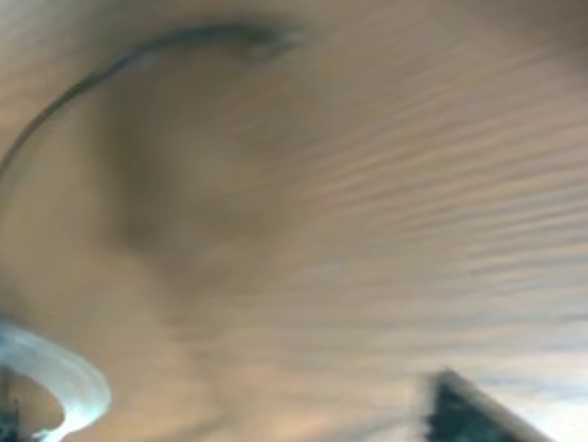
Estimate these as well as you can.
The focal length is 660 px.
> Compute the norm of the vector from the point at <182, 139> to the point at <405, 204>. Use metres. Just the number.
0.116
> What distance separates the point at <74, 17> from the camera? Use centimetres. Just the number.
34.9
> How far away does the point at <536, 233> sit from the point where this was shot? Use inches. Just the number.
7.9
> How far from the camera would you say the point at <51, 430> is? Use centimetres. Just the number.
36.4
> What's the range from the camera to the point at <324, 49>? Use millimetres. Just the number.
245
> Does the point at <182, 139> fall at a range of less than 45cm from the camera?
yes
